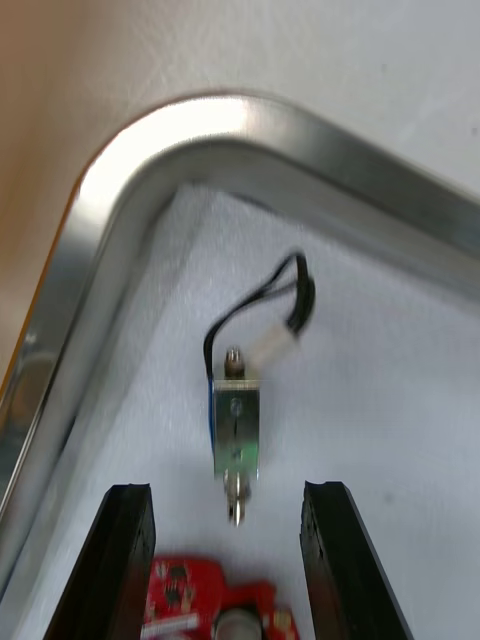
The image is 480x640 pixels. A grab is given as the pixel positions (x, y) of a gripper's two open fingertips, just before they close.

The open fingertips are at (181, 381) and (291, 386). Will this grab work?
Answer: Yes

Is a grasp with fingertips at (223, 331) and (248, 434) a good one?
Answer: No

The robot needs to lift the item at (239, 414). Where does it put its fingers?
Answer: [[178, 414], [293, 414]]

